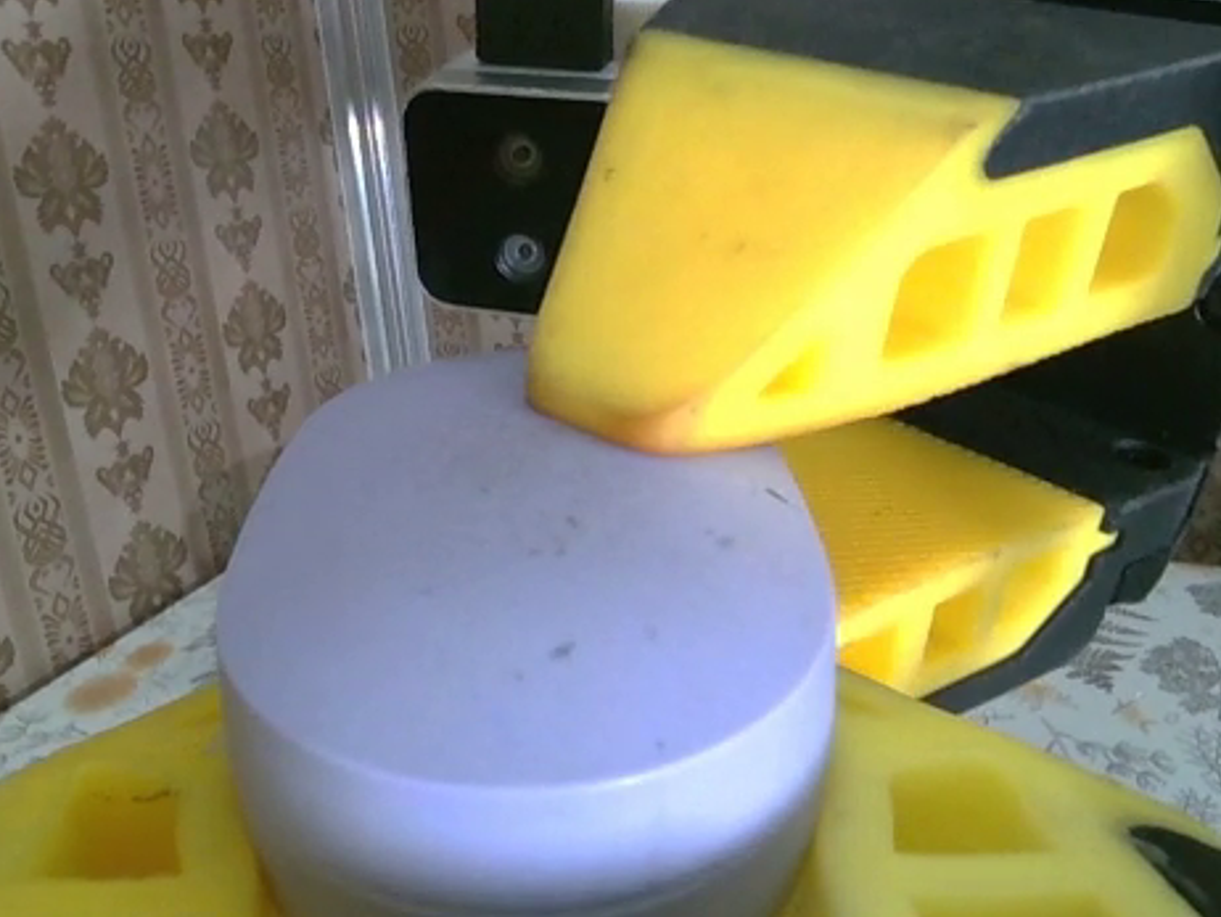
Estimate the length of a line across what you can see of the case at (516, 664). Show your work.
Actual size ≈ 3.5 cm
Endpoints: (220, 664), (836, 664)
Size in the image = 836 - 220 = 616 px
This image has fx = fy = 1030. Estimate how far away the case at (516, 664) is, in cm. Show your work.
Distance = focal length · actual size / size in the image = 1030 · 3.5 / 616 = 5.9 cm
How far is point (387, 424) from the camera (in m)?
0.079
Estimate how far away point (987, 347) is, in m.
0.081
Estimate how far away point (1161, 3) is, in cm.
11.0
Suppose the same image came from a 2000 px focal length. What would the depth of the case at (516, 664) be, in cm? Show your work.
Distance = focal length · actual size / size in the image = 2000 · 3.5 / 616 = 11.4 cm
